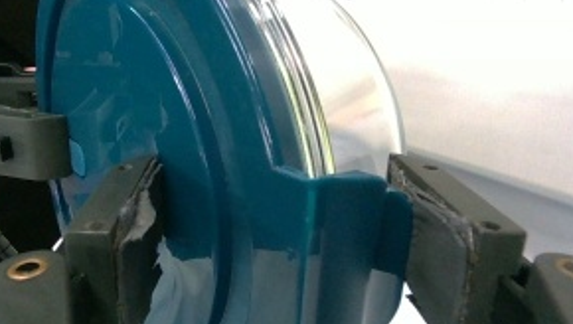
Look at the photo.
1. Depth to the point at (87, 267), please. Roughly is fine.
approx. 0.06 meters
2. I want to know how far the point at (558, 243) is from the camera. Roughly is fine.
approx. 0.28 meters
3. Can you tell how far the point at (242, 172) is from the camera? Roughly is fine.
approx. 0.07 meters
4. Seen from the camera, which is farther off, the point at (242, 145) or the point at (564, 143)?
the point at (564, 143)
5. How far would I have to move to get from the point at (121, 283) to the point at (564, 143) in a straight line? Roughly is fine.
approx. 0.30 meters
